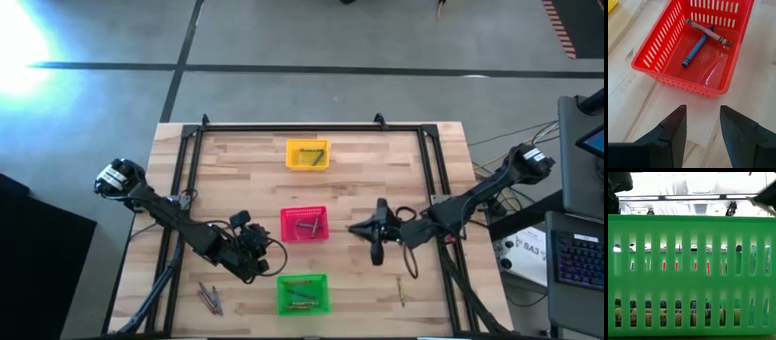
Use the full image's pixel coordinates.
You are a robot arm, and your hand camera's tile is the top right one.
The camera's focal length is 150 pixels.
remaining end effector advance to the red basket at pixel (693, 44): 153 mm.
